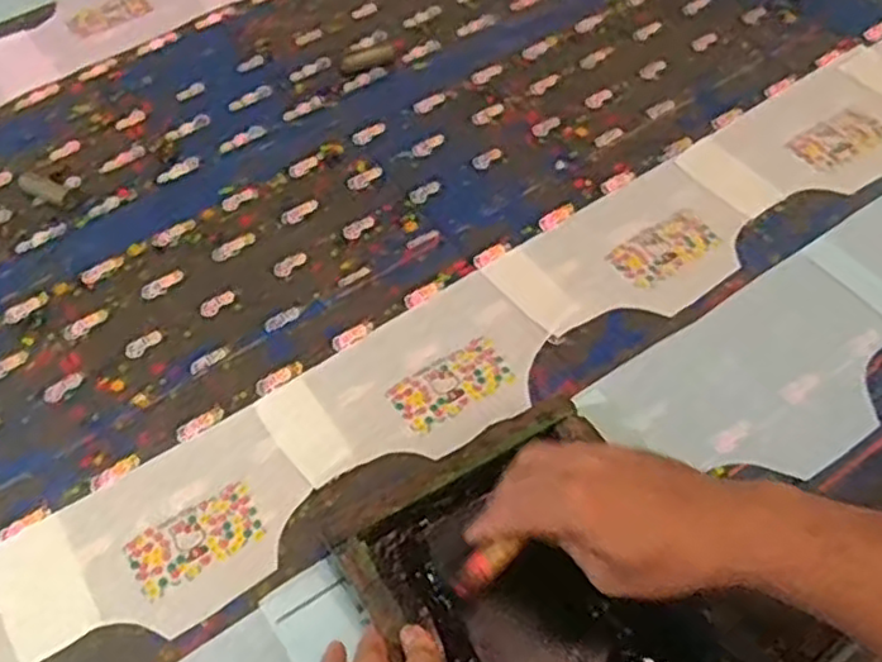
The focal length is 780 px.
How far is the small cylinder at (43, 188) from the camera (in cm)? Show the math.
Endpoints: (18, 176), (65, 199)
True span ≈ 5.2 cm
Apparent span = √((65 - 18)² + (199 - 176)²) = 52 px
Distance = focal length × true span / apparent span = 780 × 5.2 / 52 = 78.0 cm
